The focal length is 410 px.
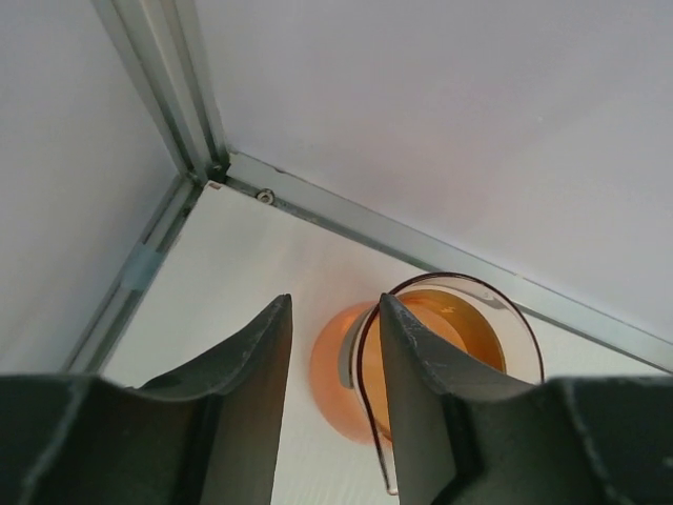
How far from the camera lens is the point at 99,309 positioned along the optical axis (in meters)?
0.28

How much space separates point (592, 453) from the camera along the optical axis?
0.102 feet

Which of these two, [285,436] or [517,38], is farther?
[285,436]

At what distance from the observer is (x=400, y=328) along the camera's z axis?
110 mm

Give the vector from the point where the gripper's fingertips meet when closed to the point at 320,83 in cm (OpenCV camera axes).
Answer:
(-0.8, -10.0, 4.6)

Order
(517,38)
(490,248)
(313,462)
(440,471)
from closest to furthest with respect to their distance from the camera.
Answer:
(440,471) → (517,38) → (313,462) → (490,248)

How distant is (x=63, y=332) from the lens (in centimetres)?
25.6

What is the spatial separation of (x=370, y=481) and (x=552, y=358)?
14.9cm

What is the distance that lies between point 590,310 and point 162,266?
300 millimetres

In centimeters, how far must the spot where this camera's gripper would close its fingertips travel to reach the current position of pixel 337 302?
12.8

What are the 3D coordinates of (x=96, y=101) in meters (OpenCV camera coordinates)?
(-0.118, -0.075, 0.197)

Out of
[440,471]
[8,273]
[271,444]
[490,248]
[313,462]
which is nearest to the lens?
[440,471]

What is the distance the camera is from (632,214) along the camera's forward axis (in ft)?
0.61

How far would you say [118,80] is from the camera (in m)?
0.21

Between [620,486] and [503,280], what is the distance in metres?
0.28

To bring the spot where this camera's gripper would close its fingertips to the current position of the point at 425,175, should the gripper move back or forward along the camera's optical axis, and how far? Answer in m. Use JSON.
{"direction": "forward", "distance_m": 0.077}

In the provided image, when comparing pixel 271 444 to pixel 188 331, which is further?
pixel 188 331

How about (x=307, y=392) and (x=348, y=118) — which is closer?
(x=348, y=118)

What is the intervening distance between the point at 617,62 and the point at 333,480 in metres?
0.25

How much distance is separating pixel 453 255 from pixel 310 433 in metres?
0.15

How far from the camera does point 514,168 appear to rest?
192 millimetres

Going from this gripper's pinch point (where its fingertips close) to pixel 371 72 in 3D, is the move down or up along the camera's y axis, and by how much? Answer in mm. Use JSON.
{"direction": "up", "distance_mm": 96}

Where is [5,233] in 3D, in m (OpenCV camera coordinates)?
(-0.149, -0.010, 0.181)

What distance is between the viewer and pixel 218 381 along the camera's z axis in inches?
2.99

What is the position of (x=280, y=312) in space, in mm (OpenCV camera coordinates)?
(-18, 17, 125)

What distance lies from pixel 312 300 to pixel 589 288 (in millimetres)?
183

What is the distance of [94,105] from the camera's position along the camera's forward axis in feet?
0.65
